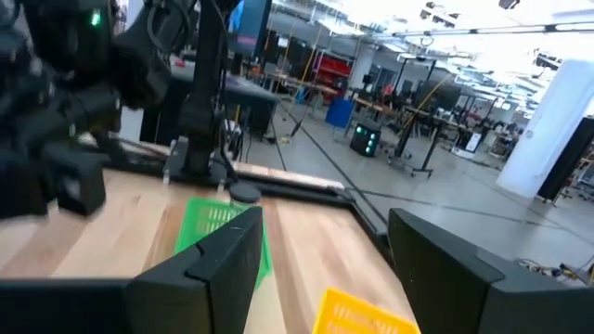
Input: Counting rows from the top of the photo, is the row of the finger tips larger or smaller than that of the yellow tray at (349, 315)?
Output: Smaller.
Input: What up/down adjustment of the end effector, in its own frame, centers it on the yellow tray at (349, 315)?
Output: 23.0 cm down.
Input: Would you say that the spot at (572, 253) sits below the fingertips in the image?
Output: Yes.
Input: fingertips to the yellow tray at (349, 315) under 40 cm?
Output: Yes.
